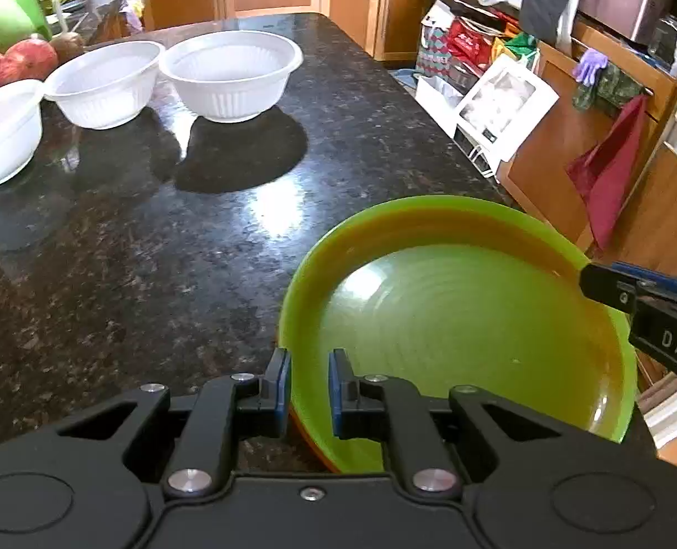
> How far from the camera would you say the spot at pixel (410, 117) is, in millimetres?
382 mm
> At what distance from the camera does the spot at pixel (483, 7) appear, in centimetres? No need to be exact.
169 cm
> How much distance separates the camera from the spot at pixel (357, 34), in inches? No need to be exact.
103 in
